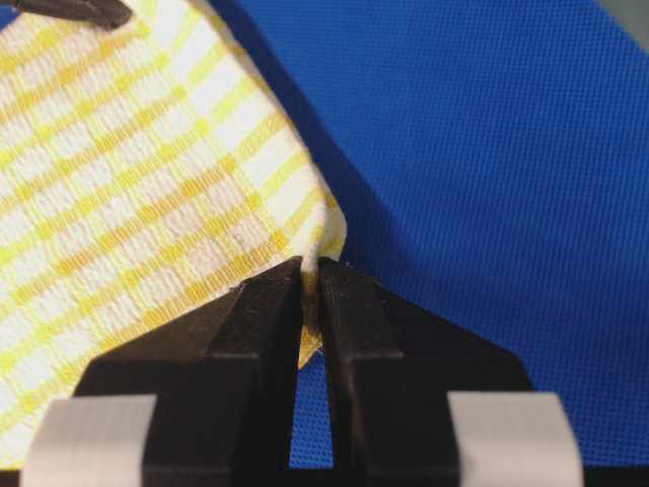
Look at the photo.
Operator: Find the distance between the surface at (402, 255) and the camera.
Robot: 18.3 cm
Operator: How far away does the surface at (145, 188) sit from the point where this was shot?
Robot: 19.5 cm
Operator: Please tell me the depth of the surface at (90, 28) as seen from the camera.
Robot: 21.1 cm
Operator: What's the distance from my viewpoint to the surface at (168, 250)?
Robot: 19.0 cm
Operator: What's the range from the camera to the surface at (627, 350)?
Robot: 16.8 cm
